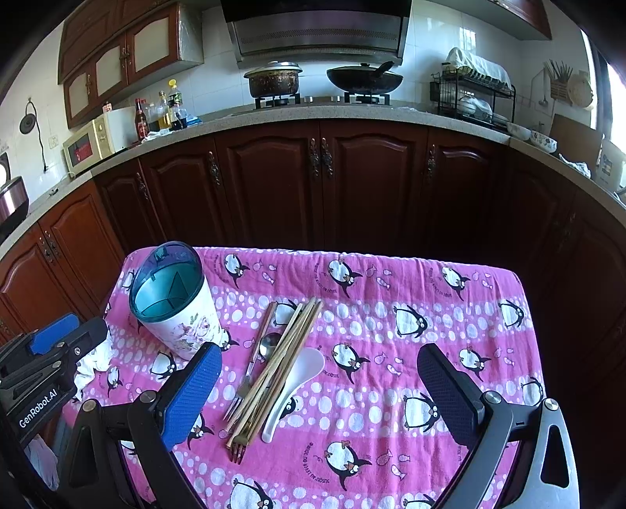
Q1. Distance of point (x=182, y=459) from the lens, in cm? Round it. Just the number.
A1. 21

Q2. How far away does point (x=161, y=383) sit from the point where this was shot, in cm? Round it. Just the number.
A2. 29

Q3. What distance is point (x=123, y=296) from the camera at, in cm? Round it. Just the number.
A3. 40

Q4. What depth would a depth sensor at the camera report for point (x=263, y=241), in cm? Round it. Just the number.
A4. 107

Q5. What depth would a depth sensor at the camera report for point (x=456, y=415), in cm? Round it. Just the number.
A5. 7

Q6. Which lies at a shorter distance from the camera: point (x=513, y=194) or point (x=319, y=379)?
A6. point (x=319, y=379)

